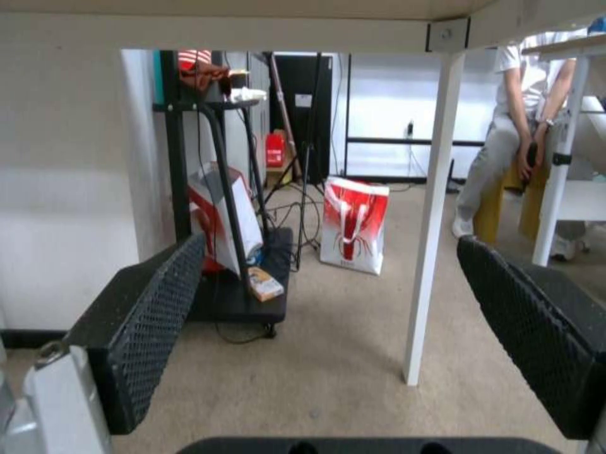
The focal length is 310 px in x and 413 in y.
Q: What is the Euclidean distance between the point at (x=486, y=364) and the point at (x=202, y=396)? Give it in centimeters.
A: About 83.0 centimeters.
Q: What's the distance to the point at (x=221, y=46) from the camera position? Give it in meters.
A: About 0.628 meters.
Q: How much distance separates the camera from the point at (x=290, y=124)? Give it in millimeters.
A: About 2658 millimeters.
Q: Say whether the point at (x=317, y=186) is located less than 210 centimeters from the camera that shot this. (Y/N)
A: N.
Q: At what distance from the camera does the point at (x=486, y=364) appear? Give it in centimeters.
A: About 92.3 centimeters.
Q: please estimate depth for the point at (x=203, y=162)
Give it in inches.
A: About 51.6 inches.
